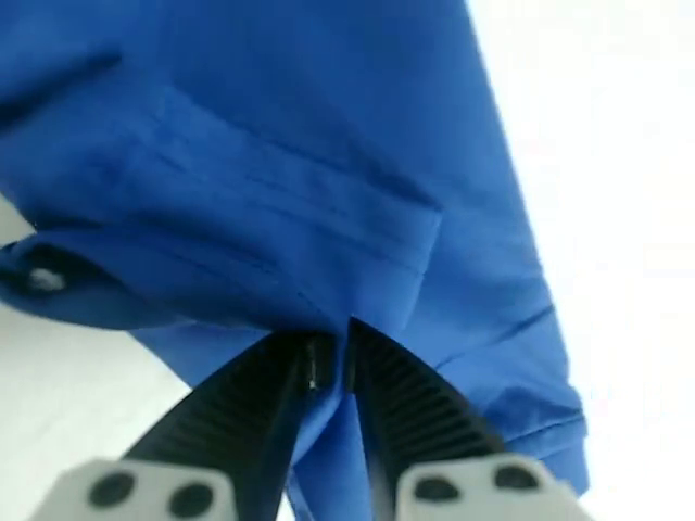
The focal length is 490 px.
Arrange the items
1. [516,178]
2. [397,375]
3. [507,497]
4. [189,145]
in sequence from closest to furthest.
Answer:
1. [507,497]
2. [397,375]
3. [189,145]
4. [516,178]

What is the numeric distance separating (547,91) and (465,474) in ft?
0.427

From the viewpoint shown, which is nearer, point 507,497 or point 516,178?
point 507,497

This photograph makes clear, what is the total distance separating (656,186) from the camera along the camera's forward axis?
17.3cm

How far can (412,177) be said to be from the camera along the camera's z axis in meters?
0.142

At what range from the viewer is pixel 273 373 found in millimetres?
107

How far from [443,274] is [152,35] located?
0.103 m

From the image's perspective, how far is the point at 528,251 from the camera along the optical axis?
160 mm

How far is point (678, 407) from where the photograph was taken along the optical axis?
0.188 meters

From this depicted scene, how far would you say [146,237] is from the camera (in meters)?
0.128

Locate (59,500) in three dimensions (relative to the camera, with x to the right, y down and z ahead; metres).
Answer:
(-0.042, 0.033, 0.068)

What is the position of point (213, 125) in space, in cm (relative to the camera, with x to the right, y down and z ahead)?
(-3.9, -3.6, 13.1)

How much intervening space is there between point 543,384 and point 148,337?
131mm

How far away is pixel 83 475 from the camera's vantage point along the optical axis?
73 mm

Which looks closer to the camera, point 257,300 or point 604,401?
point 257,300

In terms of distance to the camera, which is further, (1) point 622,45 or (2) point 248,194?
(1) point 622,45

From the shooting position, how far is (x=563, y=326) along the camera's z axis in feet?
0.569

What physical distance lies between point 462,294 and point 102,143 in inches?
4.33

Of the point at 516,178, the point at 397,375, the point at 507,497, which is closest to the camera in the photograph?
the point at 507,497

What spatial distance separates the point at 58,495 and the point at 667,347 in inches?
7.67

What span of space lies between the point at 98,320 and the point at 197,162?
0.050m

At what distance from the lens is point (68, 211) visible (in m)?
0.125

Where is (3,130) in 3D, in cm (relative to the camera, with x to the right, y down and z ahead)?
(-8.6, -3.1, 11.8)
